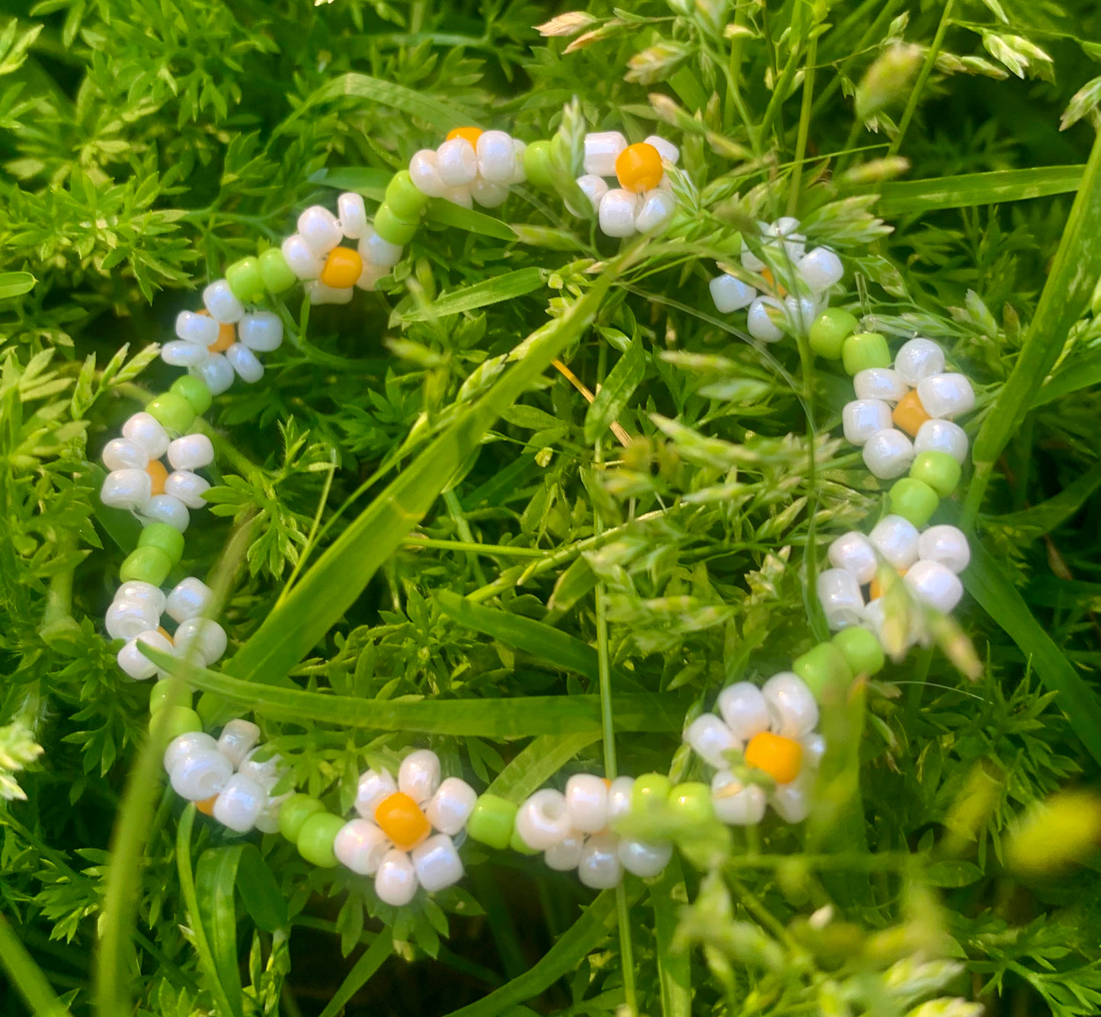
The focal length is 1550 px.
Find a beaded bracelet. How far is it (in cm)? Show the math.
Location: (589, 802)
Opposite edges: (113, 604), (959, 472)
Apparent size = √((959 - 113)² + (604 - 472)²) = 856 px
True size ≈ 6.4 cm
Depth = focal length · true size / apparent size = 1550 · 6.4 / 856 = 11.6 cm
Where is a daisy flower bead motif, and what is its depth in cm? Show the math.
Location: (408, 829)
Opposite edges: (376, 893), (438, 757)
Apparent size = √((438 - 376)² + (893 - 757)²) = 149 px
True size ≈ 1.1 cm
Depth = focal length · true size / apparent size = 1550 · 1.1 / 149 = 11.4 cm
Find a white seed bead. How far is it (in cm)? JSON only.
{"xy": [789, 705], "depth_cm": 10.6}
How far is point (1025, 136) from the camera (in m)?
0.14
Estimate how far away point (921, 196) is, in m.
0.13
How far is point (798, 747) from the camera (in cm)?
10.7
